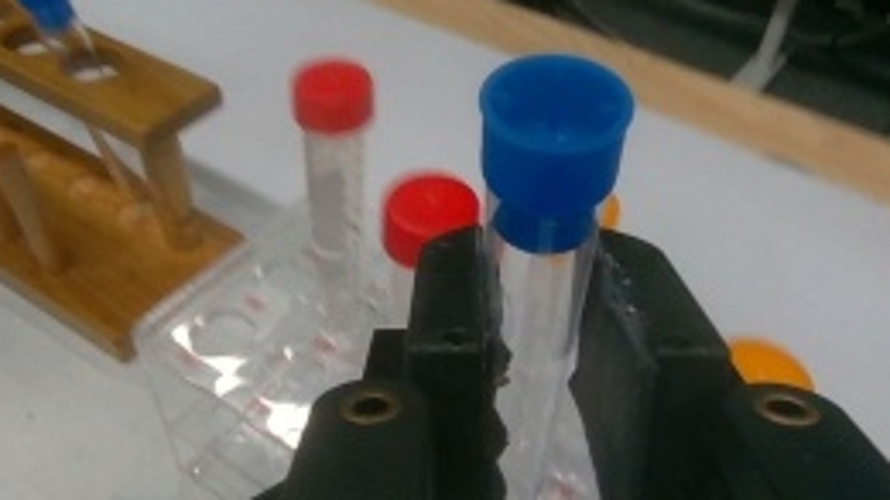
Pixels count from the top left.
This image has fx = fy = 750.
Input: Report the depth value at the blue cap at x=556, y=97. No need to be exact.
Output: Approximately 0.07 metres.
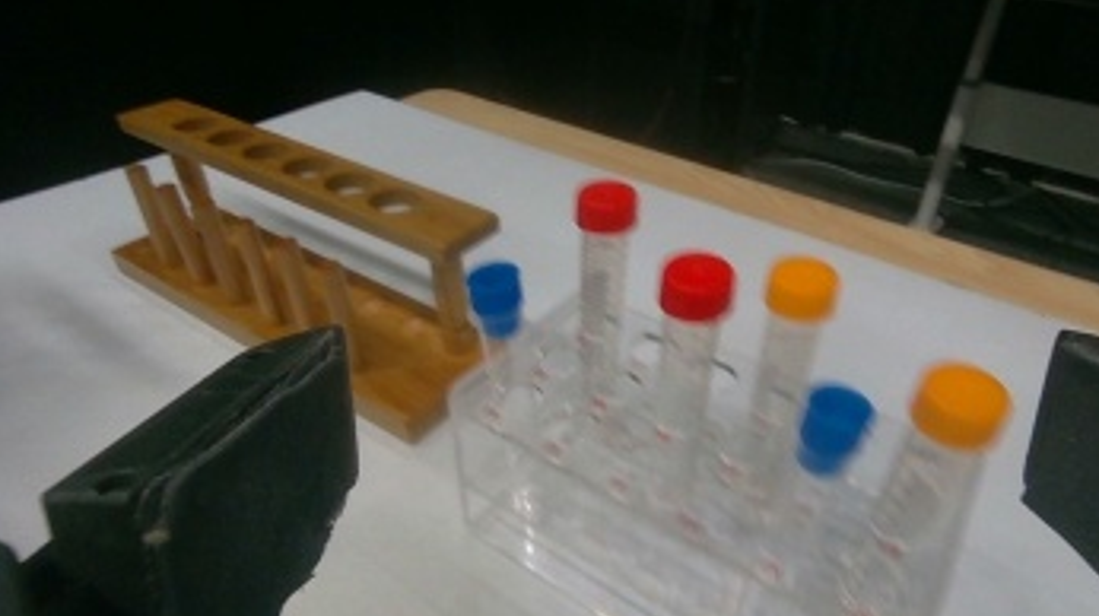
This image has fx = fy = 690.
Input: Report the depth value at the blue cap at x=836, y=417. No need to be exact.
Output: Approximately 0.16 metres.
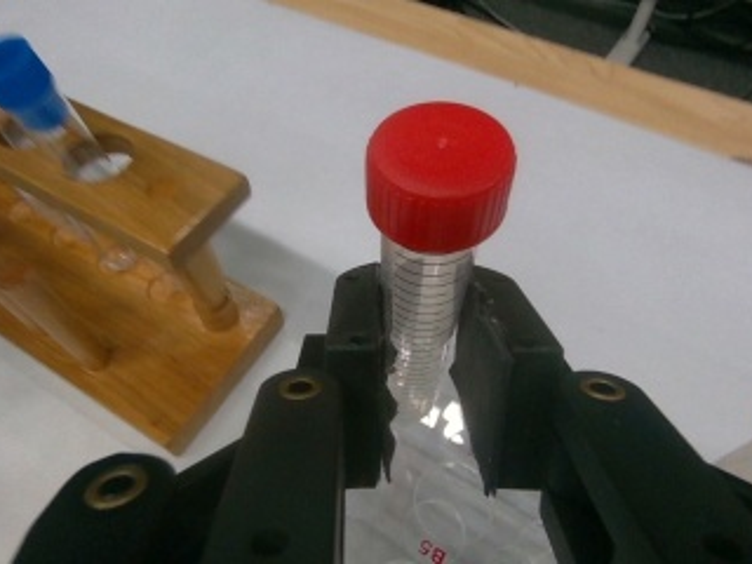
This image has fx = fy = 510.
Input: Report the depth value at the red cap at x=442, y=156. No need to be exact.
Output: Approximately 0.06 metres.
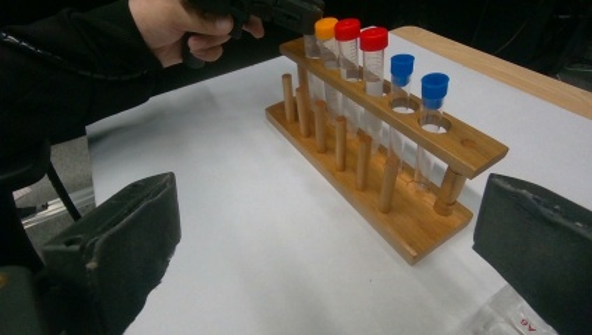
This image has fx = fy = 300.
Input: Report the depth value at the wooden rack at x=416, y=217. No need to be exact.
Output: Approximately 0.25 metres.
